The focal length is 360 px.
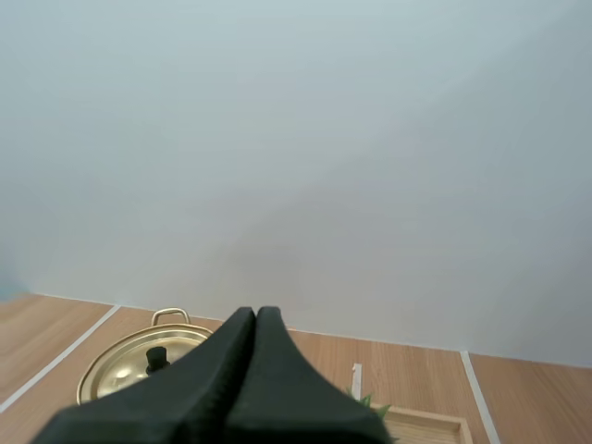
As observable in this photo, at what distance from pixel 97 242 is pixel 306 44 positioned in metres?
0.482

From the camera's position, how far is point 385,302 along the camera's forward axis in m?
0.557

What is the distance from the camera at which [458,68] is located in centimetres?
42.1

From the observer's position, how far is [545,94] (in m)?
0.414

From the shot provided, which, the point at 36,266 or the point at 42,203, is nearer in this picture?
the point at 42,203

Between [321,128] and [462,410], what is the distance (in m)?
0.411

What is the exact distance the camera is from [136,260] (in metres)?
0.625

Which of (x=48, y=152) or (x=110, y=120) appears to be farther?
(x=48, y=152)

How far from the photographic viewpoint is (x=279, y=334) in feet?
0.306

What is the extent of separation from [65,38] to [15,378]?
19.06 inches

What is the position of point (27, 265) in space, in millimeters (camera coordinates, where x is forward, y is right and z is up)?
(682, -521, -76)

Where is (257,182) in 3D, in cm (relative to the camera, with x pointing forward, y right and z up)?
(52.5, -5.9, 6.3)

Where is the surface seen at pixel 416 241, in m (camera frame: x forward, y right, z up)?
(0.511, 0.169, -0.023)

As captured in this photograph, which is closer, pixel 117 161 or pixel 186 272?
pixel 117 161

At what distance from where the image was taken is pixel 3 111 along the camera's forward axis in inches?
21.85

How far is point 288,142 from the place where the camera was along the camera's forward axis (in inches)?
19.42

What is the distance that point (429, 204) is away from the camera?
487 millimetres

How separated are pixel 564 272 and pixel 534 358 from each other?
0.149 metres

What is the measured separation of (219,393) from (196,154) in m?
0.499

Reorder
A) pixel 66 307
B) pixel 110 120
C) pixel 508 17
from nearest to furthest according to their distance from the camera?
pixel 508 17
pixel 110 120
pixel 66 307

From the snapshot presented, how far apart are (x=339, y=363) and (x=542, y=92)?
1.451 ft

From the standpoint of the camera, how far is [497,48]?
1.334 feet

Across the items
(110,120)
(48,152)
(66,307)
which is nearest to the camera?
(110,120)
